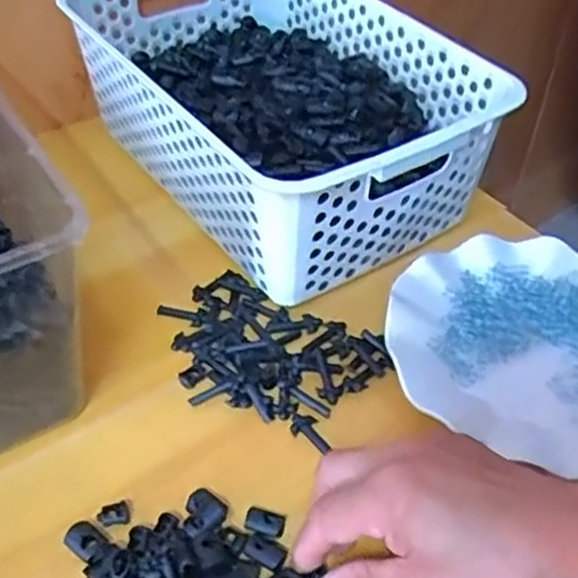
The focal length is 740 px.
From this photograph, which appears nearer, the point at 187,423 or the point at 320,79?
the point at 187,423

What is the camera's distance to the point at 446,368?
446 millimetres

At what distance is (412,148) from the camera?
0.432 metres

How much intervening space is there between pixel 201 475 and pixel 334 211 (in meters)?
0.168

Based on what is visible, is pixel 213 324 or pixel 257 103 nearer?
pixel 213 324

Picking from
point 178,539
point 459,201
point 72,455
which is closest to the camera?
point 178,539

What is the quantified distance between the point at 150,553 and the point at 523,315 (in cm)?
26.9

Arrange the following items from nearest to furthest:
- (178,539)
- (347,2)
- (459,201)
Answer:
(178,539), (459,201), (347,2)

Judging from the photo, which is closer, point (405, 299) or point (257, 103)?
point (405, 299)

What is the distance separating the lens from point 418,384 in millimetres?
431

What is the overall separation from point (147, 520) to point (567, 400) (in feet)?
0.824

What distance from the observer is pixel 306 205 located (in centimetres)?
41.6

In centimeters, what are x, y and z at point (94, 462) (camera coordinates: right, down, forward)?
(-10.8, 9.6, 41.2)

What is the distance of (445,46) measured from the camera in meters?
0.521

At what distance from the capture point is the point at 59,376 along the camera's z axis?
39.5 cm

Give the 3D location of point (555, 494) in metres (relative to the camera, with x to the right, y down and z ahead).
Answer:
(0.116, 0.089, 0.315)

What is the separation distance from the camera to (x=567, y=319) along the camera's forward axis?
473mm

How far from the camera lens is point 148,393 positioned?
446 millimetres

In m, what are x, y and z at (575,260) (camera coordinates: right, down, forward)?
(0.196, -0.019, 0.501)

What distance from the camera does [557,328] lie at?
18.41 inches

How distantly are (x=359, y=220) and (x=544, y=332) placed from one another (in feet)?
0.455

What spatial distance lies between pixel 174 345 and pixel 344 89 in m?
0.231

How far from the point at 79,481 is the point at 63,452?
0.023m
